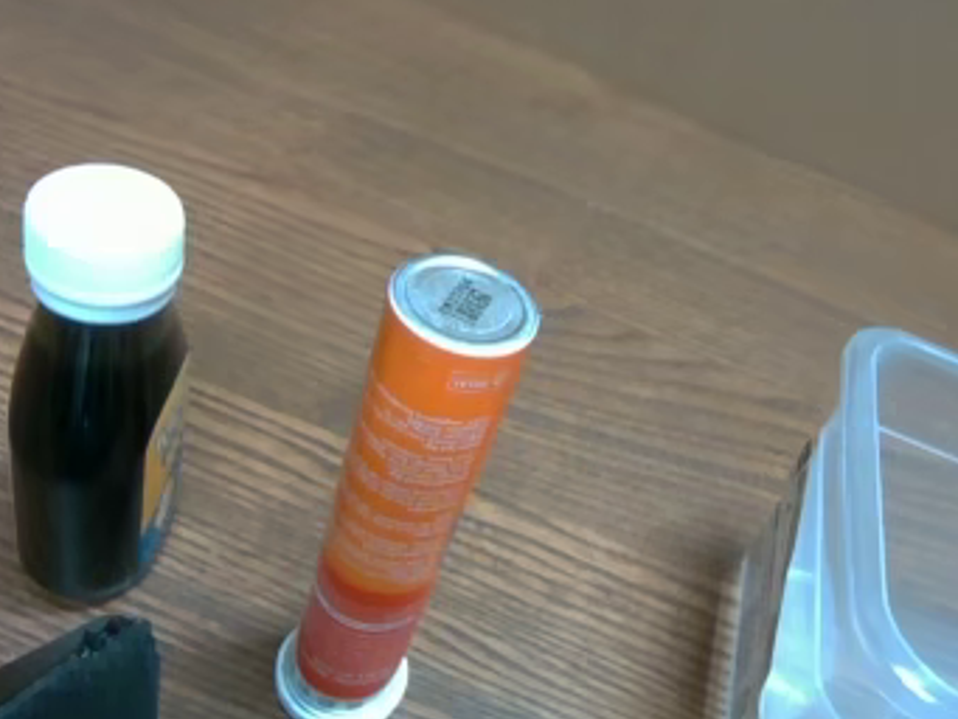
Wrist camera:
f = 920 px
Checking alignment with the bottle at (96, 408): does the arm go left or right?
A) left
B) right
A)
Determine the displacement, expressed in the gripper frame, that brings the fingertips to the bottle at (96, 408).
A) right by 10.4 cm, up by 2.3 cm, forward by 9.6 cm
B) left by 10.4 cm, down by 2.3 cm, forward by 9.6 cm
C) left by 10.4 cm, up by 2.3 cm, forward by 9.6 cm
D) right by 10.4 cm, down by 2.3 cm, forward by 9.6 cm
B)
